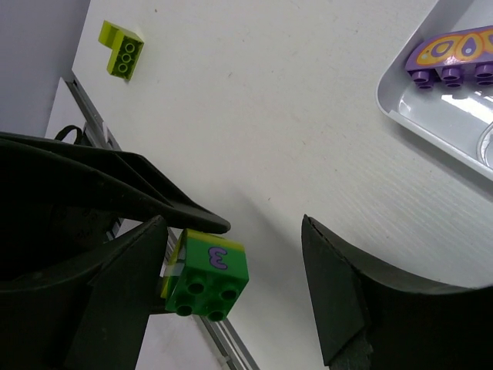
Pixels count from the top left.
- Is the purple butterfly brick at x=454, y=54 leftwards compared to the claw?
= no
- Is the yellow-green brick at x=123, y=50 less than 0.7m from the gripper's fingertips?
= yes
- How far in front of the tool tip does the purple butterfly brick at x=454, y=54 sit along the approach axis, ignoring sideways offset? Answer in m.
= 0.083
